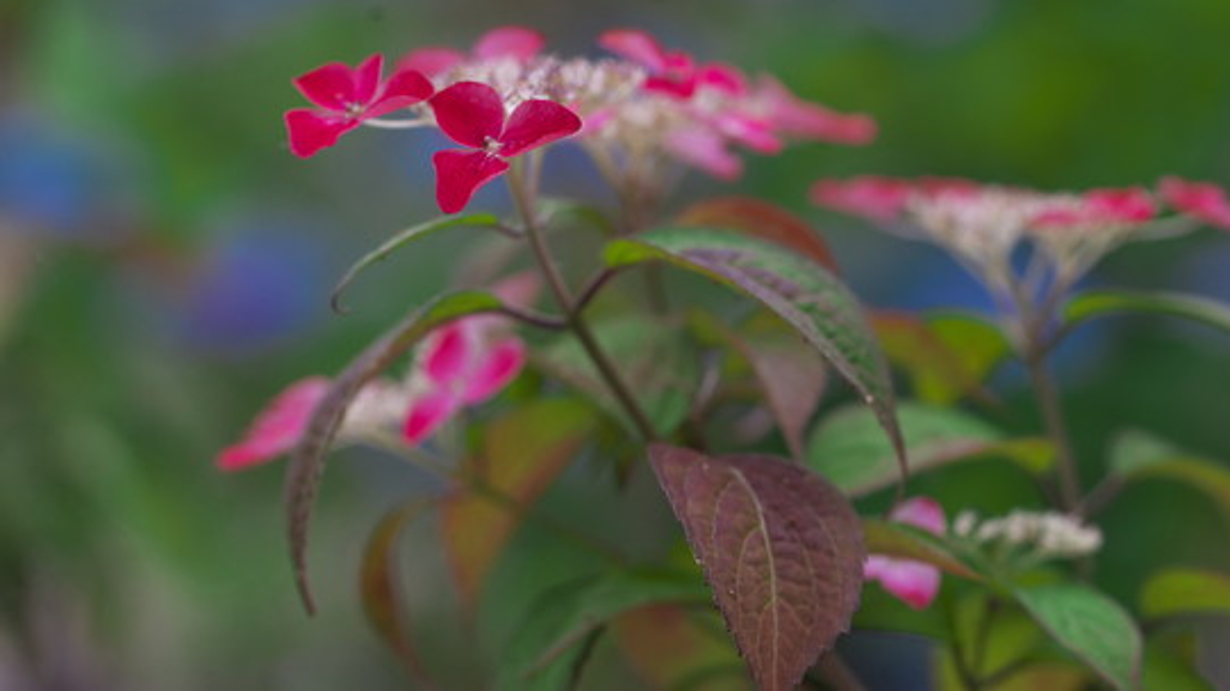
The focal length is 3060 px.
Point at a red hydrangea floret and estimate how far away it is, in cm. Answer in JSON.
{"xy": [489, 137], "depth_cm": 43.8}
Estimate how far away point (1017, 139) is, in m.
1.310
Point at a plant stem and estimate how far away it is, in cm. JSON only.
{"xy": [567, 298], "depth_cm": 47.4}
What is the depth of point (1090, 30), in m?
1.361
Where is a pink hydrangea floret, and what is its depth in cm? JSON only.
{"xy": [460, 373], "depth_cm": 50.6}
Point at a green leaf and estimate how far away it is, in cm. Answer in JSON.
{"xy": [337, 410], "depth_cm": 45.4}
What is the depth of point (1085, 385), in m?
1.202
